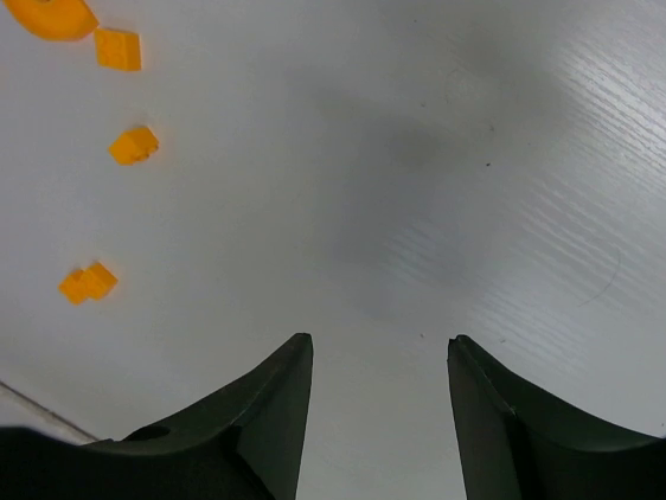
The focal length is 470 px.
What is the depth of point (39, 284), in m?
0.299
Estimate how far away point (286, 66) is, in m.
0.203
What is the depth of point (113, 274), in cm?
27.9
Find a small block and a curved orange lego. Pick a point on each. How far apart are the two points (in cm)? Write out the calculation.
Small block: at (116, 45), depth ≈ 20.9 cm
Curved orange lego: at (62, 18), depth ≈ 21.3 cm
Difference across the image ≈ 3.1 cm
Depth difference = 21.3 - 20.9 = 0.4 cm
Straight-line distance = sqrt(difference across the image^2 + depth difference^2) = sqrt(3.1^2 + 0.4^2) = 3.1 cm
